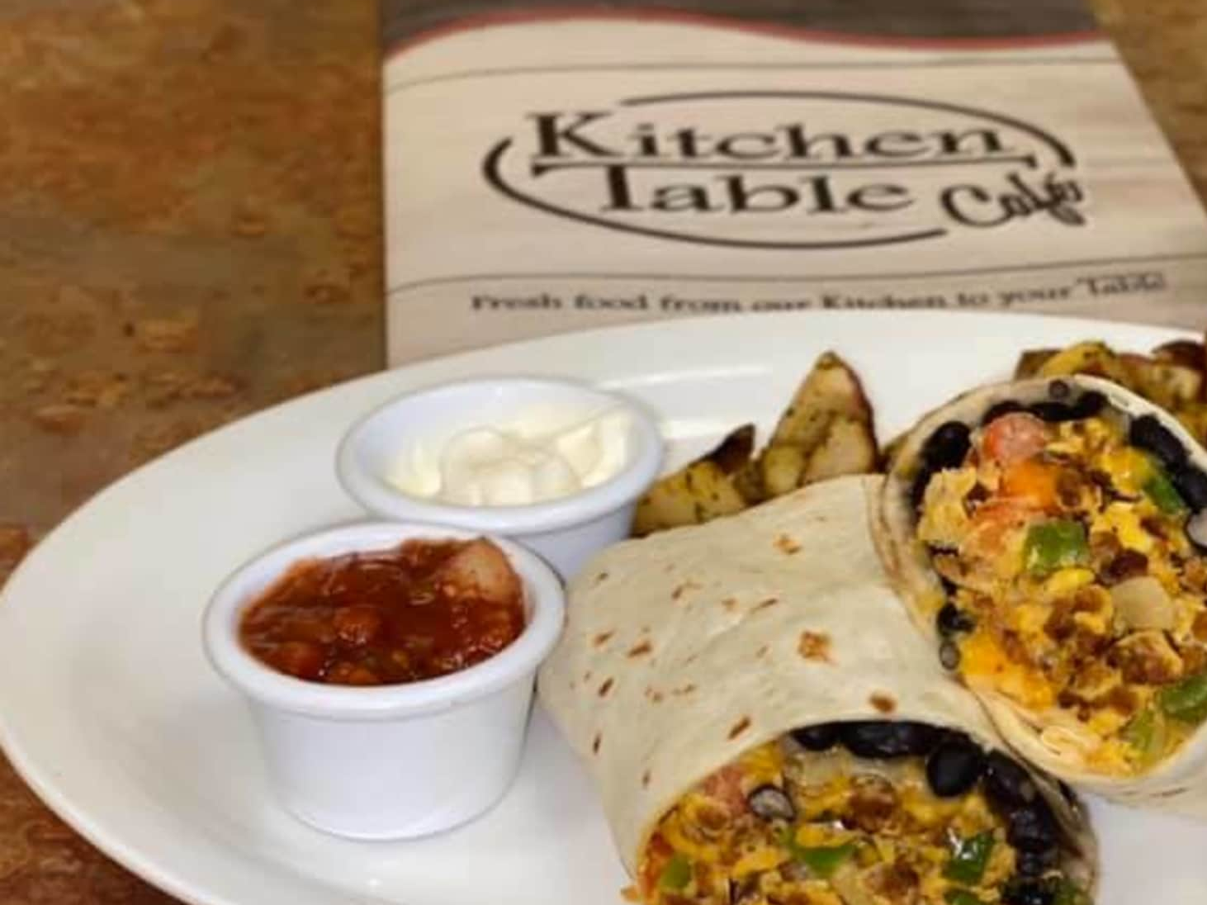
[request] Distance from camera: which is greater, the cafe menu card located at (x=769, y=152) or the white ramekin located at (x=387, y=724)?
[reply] It would be the cafe menu card.
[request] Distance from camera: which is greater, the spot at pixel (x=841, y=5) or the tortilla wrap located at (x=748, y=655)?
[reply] It would be the spot at pixel (x=841, y=5).
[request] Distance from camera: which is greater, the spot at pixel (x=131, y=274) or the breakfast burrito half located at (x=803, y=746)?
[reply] It would be the spot at pixel (x=131, y=274).
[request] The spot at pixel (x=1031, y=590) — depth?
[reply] 0.722 meters.
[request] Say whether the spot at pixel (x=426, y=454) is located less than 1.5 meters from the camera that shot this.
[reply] Yes
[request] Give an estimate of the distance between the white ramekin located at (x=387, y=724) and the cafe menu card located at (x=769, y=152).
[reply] It's about 0.345 meters.
